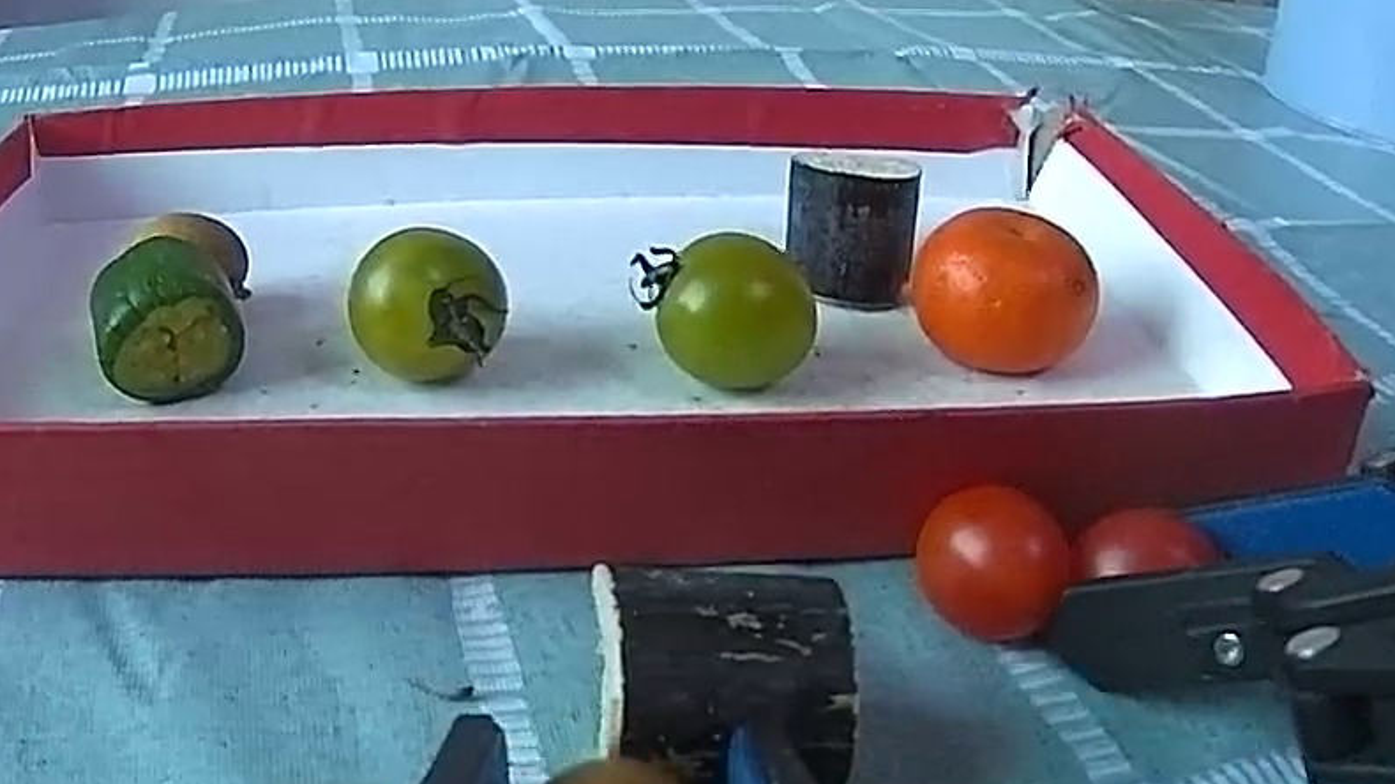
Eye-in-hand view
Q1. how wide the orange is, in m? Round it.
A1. 0.05 meters

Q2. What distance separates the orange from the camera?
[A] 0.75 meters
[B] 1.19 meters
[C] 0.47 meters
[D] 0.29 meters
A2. [D] 0.29 meters

